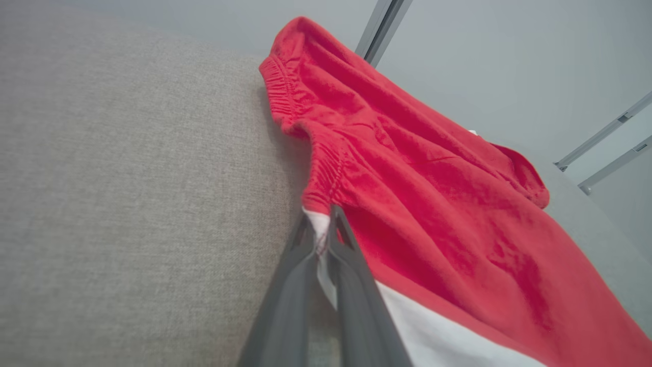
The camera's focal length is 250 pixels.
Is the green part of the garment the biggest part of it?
no green on it, the biggest part is red
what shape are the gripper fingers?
long, narrow and tapering to the tips
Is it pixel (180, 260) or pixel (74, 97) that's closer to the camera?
Pixel (180, 260).
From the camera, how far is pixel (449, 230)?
0.146 m.
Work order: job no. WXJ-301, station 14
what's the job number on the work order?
job no. WXJ-301
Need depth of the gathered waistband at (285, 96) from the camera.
0.181 m.
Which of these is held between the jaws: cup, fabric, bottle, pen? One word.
Fabric
